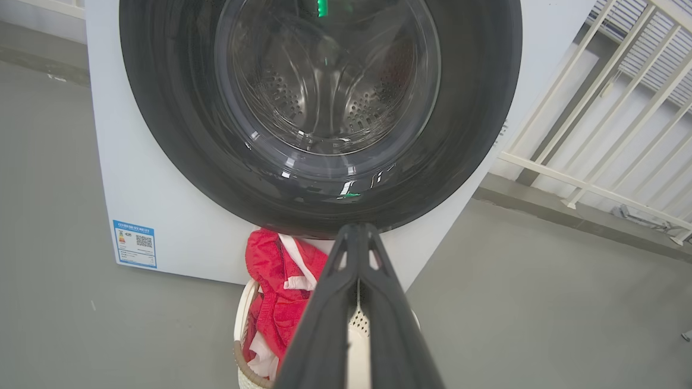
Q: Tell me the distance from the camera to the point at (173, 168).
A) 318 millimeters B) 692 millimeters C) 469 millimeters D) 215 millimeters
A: C)
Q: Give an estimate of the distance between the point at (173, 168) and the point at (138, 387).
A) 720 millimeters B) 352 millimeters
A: B)
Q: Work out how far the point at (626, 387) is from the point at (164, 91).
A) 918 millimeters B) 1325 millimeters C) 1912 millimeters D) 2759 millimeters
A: B)
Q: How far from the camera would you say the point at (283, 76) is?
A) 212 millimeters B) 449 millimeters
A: B)
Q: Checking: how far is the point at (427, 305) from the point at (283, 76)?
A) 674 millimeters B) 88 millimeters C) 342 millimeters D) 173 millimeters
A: A)
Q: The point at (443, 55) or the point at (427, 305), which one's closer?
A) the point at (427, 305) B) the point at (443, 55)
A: B)
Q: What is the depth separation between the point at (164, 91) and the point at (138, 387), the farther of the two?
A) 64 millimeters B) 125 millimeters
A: A)
